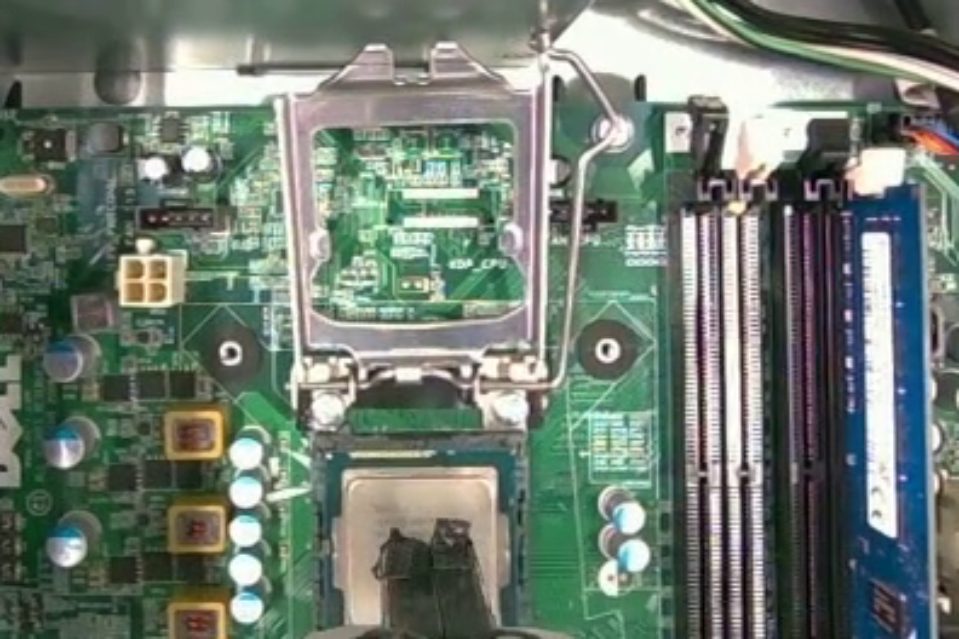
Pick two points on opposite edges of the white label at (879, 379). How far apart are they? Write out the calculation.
Physical size ≈ 5.3 cm
Edge pixels: (876, 233), (883, 533)
Apparent size = sqrt((883 - 876)^2 + (533 - 233)^2) = 300 px
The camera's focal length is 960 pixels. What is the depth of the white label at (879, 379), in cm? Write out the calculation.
Depth = focal length * physical size / apparent size = 960 * 5.3 / 300 = 17.0 cm
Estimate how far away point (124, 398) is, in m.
0.191
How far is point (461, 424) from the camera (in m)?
0.190
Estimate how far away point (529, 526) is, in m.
0.190
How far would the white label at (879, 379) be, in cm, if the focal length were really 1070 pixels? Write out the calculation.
Depth = focal length * physical size / apparent size = 1070 * 5.3 / 300 = 18.9 cm
